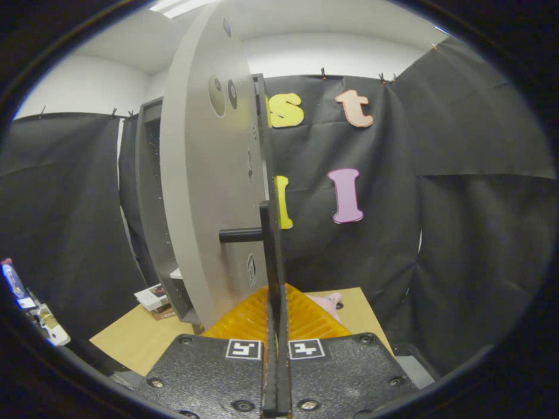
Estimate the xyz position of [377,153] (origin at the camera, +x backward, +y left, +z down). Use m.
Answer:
(-0.854, -0.507, -0.332)

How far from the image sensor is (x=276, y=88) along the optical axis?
892mm

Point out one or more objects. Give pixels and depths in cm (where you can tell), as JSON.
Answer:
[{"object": "pink shoe", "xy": [329, 302], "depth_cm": 62.4}, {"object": "wooden table", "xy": [135, 341]}, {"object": "short stub", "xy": [240, 235]}, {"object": "grey shoe cabinet door", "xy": [203, 173]}]

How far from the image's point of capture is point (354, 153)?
0.88m

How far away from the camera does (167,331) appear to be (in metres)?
0.53

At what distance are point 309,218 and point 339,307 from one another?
1.673 ft

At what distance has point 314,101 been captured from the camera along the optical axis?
883 millimetres

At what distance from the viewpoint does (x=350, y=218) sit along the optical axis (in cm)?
91.4

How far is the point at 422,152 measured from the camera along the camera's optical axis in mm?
738

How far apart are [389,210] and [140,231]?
1412 millimetres

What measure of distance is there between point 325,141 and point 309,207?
15.53 inches

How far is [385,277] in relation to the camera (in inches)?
35.87

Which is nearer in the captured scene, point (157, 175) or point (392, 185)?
point (157, 175)

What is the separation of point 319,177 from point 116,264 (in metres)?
1.30

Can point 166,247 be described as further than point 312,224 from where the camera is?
No

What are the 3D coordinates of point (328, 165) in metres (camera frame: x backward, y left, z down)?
(-0.909, -0.243, -0.252)

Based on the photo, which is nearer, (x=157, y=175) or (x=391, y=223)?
(x=157, y=175)

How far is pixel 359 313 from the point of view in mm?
623
